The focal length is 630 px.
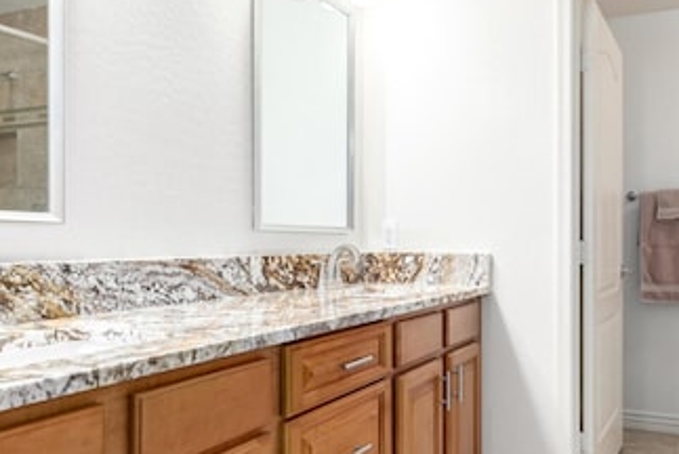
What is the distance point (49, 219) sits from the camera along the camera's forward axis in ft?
4.90

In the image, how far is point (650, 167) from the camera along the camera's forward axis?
3198 mm

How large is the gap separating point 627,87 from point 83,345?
10.0 feet

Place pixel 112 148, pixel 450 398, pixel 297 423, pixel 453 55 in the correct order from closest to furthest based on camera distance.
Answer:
pixel 297 423 < pixel 112 148 < pixel 450 398 < pixel 453 55

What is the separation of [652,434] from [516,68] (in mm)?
2114

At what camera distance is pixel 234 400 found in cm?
115

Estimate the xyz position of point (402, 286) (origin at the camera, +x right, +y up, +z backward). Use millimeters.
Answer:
(251, -226, -2386)

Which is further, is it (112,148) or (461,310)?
(461,310)

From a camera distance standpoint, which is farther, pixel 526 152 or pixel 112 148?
pixel 526 152

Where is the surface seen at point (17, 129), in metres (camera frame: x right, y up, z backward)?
(-0.66, 0.21, -1.44)

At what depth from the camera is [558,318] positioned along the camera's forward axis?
2.22 m

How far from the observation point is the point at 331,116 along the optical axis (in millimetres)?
2465

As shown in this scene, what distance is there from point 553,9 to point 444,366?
135 centimetres

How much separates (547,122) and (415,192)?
0.60 meters

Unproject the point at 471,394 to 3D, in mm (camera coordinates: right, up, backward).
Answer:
(483, -599, -2225)

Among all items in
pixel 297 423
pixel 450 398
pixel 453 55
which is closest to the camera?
pixel 297 423

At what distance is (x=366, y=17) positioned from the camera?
265cm

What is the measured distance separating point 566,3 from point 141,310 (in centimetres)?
176

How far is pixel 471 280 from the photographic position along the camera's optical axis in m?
2.36

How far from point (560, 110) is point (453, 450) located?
1250 millimetres

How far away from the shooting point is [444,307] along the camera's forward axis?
6.49 ft

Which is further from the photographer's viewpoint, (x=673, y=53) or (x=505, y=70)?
(x=673, y=53)

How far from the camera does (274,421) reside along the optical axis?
1252mm
